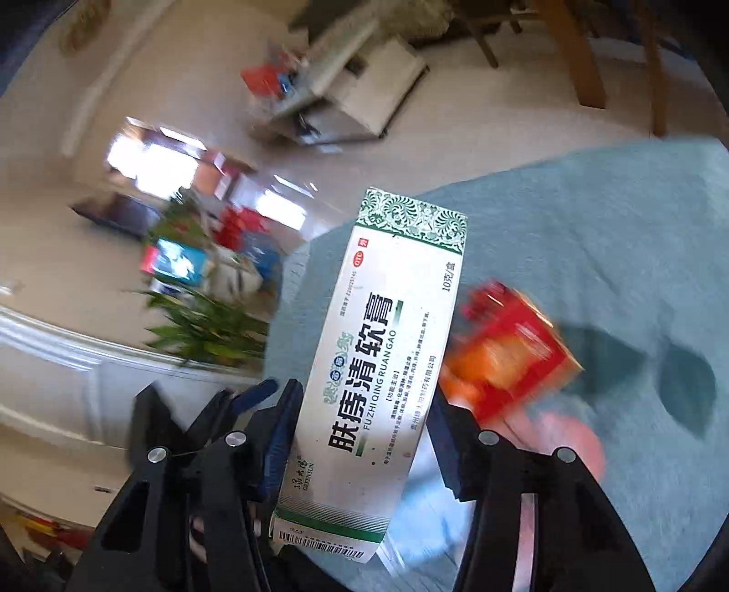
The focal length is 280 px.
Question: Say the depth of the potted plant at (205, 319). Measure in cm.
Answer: 68.0 cm

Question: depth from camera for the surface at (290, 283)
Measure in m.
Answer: 0.425 m

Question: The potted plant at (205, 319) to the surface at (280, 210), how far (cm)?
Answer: 156.4 cm

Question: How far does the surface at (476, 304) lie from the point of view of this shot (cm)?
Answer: 18.3 cm

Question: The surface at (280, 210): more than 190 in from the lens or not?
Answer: No

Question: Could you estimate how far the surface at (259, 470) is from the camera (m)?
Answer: 0.067 m

